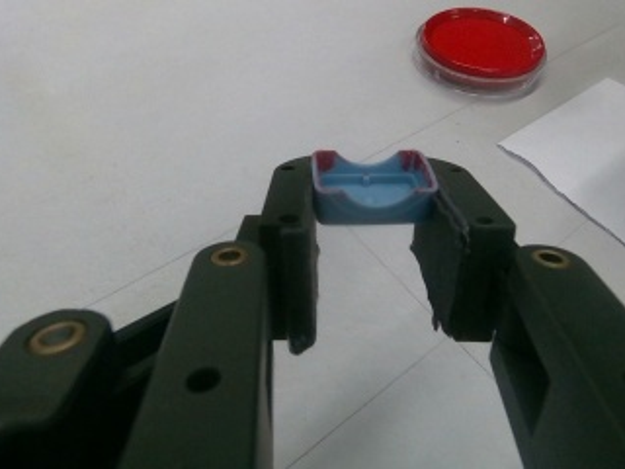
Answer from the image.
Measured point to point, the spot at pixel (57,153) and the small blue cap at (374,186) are 0.197 meters apart.
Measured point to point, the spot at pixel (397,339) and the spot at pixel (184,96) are 0.182 meters apart.
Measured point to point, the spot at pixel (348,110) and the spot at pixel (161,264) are 0.131 meters apart.
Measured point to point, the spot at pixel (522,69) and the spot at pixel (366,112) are 0.096 meters apart.
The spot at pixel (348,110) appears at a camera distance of 0.239 meters.
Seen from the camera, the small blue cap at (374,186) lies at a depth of 0.086 meters.
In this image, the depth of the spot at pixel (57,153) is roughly 0.221 meters.
